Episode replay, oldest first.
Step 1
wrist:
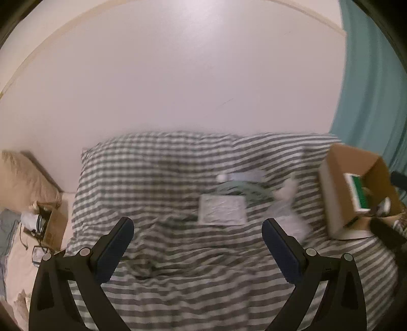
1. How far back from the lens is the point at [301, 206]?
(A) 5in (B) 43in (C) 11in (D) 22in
C
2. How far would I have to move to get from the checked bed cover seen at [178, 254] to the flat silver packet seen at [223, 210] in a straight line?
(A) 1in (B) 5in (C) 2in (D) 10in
B
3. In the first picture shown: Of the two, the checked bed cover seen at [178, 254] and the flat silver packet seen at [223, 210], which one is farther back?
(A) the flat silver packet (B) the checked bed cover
A
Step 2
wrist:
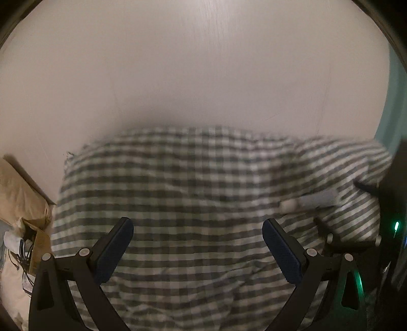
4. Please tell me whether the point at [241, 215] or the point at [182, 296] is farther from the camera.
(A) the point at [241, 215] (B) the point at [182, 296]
A
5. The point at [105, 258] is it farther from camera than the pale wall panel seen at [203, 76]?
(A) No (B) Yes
A
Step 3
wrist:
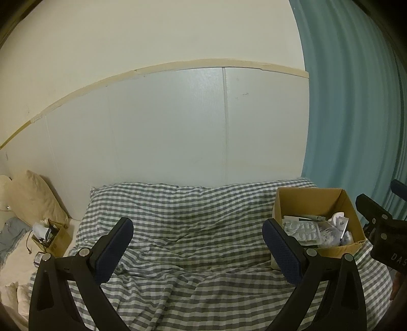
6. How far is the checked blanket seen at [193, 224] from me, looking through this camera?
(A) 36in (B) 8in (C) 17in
C
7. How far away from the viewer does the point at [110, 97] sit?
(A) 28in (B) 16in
B
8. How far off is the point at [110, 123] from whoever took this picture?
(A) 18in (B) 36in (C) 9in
A
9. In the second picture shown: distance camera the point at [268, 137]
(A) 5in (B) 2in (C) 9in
C
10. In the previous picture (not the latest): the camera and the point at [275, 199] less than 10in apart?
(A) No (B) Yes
B
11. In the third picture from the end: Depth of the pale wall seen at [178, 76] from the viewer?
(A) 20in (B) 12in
B
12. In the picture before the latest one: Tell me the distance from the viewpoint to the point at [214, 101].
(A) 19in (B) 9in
B
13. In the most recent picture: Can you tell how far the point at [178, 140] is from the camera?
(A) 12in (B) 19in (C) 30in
B
